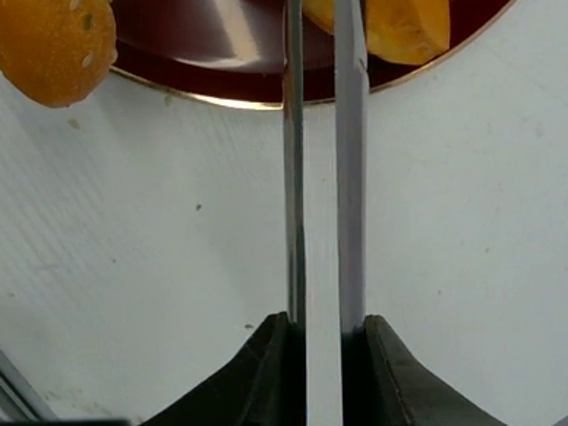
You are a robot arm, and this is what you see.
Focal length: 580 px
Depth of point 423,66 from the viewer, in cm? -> 24.9 centimetres.
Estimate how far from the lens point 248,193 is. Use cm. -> 27.5 centimetres.
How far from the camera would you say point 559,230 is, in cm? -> 35.3 centimetres.
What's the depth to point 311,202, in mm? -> 287 millimetres.
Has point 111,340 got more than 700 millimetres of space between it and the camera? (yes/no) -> No.
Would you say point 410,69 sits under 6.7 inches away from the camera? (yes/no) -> No.
